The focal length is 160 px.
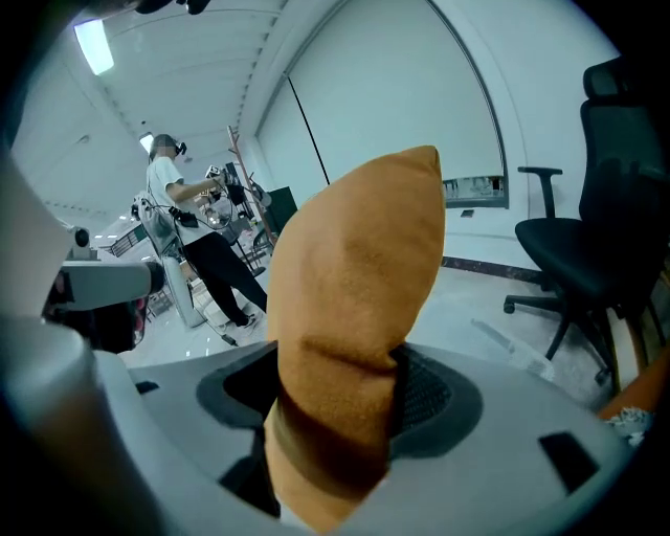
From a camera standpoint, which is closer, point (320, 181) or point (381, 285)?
point (381, 285)

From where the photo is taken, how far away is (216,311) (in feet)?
3.973

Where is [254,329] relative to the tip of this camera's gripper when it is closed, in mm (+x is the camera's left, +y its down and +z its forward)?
(619, 443, 1017)

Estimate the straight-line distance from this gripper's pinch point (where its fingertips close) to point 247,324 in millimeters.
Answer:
1354

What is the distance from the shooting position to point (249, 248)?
10.574ft

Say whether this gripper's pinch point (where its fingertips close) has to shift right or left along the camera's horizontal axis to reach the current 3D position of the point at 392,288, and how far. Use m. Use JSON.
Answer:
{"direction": "right", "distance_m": 0.033}

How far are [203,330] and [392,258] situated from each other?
201.3 cm

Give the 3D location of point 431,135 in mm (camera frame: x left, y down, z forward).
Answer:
(-646, -869, 768)

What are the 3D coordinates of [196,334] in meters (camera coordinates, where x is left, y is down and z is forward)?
(1.470, 0.725, 1.288)

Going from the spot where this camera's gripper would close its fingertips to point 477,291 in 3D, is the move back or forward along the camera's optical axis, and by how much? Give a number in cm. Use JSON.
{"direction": "forward", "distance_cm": 61.8}

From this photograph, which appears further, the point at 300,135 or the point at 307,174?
the point at 307,174

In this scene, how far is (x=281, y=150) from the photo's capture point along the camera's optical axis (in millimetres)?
2174

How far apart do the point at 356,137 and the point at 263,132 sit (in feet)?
7.544

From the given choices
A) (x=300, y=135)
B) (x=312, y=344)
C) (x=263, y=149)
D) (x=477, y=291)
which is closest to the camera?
(x=312, y=344)

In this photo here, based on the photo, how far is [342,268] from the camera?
70 millimetres

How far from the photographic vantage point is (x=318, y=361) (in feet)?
0.205

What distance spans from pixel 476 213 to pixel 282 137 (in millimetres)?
2658

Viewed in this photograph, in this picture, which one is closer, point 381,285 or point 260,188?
point 381,285

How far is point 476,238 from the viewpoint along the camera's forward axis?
0.754m

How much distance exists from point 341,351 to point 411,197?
0.261 ft

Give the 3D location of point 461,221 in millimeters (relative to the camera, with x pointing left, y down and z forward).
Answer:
(-774, -276, 794)

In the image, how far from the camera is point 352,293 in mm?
68

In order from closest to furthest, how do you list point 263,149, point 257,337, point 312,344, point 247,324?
point 312,344 → point 257,337 → point 247,324 → point 263,149

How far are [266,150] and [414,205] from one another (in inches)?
140.85

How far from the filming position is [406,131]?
34.09 inches

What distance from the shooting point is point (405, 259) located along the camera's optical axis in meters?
0.070

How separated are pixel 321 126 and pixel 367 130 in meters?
0.628
